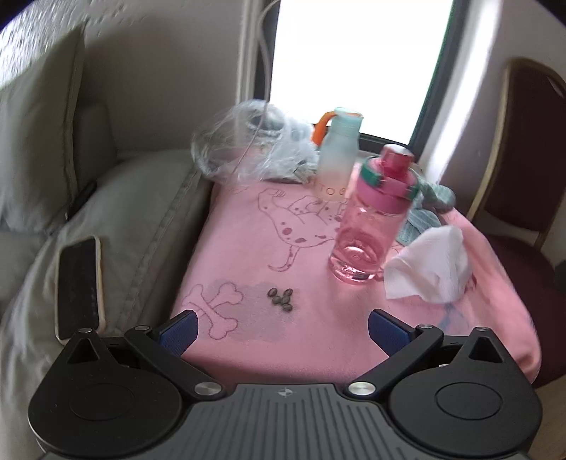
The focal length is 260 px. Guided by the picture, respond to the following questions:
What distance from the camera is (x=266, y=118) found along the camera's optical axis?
0.427m

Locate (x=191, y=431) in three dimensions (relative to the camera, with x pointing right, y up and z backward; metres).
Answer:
(-0.020, -0.039, -0.043)

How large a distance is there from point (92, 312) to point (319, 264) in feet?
1.021

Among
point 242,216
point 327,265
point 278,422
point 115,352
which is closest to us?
point 278,422

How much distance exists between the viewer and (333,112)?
36.9cm

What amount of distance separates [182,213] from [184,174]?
0.077m

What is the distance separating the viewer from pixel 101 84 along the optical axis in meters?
0.430

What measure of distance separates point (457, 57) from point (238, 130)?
1.862 feet

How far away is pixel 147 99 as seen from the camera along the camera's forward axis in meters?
0.475

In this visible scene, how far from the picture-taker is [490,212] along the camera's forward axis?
48.9cm

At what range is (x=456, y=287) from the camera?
33.2 centimetres

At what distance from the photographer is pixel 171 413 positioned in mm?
47

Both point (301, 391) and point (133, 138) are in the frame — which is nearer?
point (301, 391)

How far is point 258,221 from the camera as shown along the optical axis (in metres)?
0.413

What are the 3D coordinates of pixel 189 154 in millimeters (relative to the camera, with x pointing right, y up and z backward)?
(-192, 182, -471)

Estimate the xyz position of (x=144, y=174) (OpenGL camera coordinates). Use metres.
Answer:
(-0.258, 0.132, -0.415)

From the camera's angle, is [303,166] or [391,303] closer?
[391,303]

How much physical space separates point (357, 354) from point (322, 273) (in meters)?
0.121

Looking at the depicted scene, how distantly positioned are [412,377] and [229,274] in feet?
0.976

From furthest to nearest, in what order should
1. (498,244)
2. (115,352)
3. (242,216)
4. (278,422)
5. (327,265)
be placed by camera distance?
1. (498,244)
2. (242,216)
3. (327,265)
4. (115,352)
5. (278,422)

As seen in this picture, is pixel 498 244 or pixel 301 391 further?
pixel 498 244

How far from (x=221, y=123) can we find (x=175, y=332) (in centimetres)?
44.6

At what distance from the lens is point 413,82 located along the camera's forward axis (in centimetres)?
52.2
